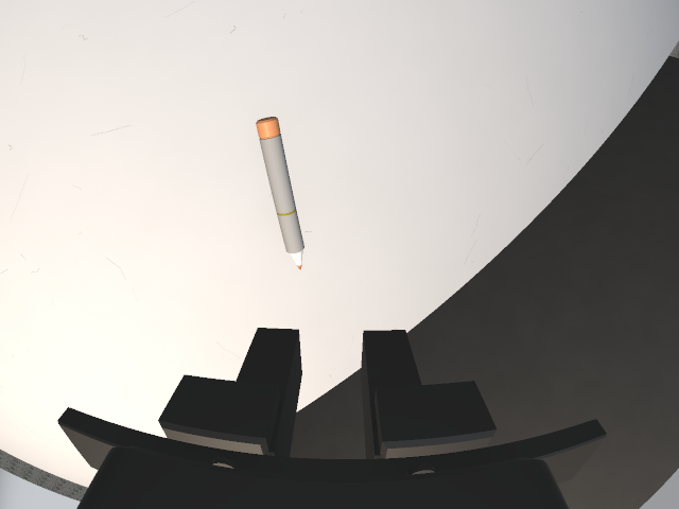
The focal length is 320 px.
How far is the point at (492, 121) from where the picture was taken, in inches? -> Roughly 7.5in.
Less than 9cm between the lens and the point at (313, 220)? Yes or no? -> no
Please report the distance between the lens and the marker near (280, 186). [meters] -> Its depth is about 0.158m.
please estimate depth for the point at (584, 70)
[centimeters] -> I'd estimate 18.7cm.
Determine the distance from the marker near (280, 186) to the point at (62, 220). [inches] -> Straight line: 5.2in.
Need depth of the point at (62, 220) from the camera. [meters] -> 0.132m or so.
